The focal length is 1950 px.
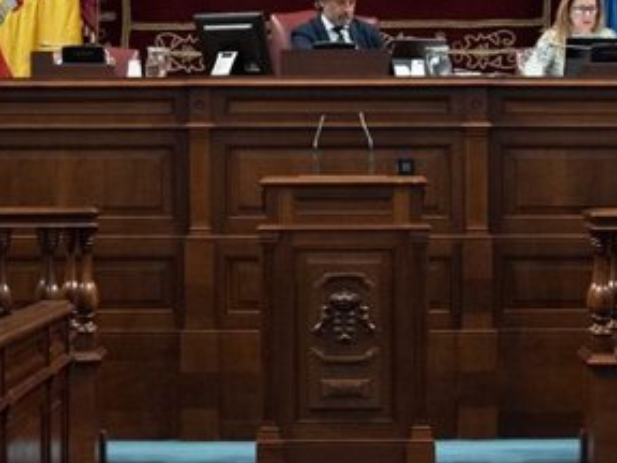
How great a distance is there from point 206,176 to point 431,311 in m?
1.14

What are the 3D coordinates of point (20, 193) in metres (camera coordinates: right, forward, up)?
(-1.27, 8.65, 0.17)

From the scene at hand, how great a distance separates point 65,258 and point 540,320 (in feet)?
6.72

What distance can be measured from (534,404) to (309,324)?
136 cm

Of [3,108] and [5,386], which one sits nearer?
[5,386]

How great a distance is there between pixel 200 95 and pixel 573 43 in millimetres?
1818

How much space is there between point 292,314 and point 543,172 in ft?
5.43

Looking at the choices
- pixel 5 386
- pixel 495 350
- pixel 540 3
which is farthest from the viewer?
pixel 540 3

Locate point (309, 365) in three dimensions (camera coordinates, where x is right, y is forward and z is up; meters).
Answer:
(0.00, 7.45, -0.51)

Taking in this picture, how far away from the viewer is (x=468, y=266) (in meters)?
8.42

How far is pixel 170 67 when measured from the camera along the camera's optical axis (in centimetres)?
1163

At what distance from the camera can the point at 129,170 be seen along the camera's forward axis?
8.60 meters

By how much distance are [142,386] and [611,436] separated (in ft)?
7.04

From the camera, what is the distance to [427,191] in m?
8.53

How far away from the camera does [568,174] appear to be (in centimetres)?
858

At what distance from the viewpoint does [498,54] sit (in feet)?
38.7

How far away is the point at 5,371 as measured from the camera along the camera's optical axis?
5676mm

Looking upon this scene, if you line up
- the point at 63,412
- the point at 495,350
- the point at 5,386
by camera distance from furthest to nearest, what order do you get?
1. the point at 495,350
2. the point at 63,412
3. the point at 5,386

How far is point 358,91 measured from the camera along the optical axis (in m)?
8.57

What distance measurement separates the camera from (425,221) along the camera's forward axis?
7.65m

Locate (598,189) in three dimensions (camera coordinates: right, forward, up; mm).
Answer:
(1283, 8588, 184)

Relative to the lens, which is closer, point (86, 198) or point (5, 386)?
point (5, 386)
